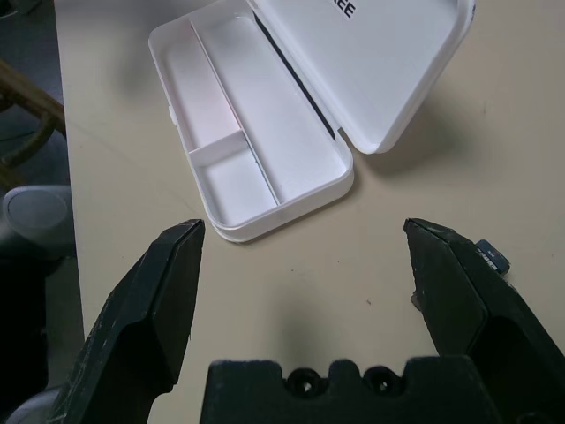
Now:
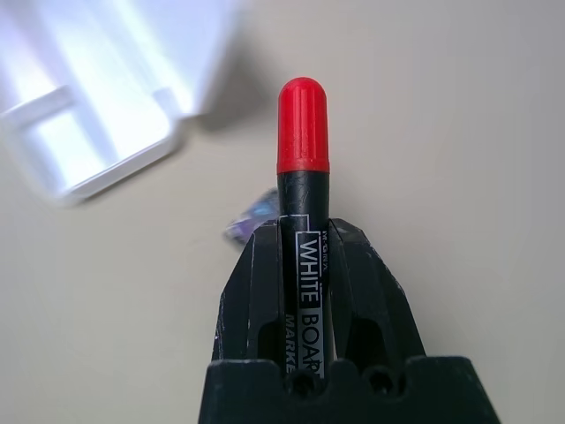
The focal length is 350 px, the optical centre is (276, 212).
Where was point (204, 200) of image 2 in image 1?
[379, 254]
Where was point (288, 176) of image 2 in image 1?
moved
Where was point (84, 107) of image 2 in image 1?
[255, 149]
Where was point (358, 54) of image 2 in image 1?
out of view
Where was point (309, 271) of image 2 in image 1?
out of view
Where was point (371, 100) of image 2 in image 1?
out of view
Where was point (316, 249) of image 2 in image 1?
moved
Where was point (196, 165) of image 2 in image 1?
[370, 212]
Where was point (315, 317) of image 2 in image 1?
out of view
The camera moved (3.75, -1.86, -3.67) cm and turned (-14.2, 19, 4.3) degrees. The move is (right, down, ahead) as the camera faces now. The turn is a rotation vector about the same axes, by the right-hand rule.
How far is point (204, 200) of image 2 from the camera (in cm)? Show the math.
Same point in image 1: (379, 254)
Lens distortion: small
Without the rotation = (379, 254) rotated by (14.2, -19, -4.3) degrees = (259, 163)
Parallax in x = 259 - 204 = 55 px
Pixels from centre = 259 - 276 = -17 px
Depth = (focal length * move right - pixels from centre * move ahead) / parallax = (350 * 3.75 - (-17) * (-3.67)) / 55 = (1312.5 - 62.39) / 55 = 1250.11 / 55 = 22.7 cm
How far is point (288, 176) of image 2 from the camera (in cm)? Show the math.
Same point in image 1: it moved, so can't triangulate
Depth by eye ≈ 11.4 cm
